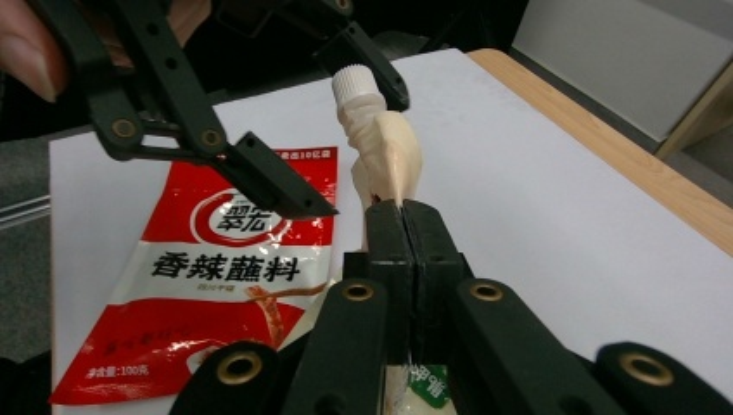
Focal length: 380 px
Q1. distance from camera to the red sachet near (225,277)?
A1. 27.8 cm.

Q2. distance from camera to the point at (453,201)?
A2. 34.6 cm.

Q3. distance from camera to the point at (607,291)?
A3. 29.1 cm.

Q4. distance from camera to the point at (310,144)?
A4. 38.9 cm.

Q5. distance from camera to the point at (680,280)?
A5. 29.9 cm.

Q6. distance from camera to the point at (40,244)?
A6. 102.8 cm.

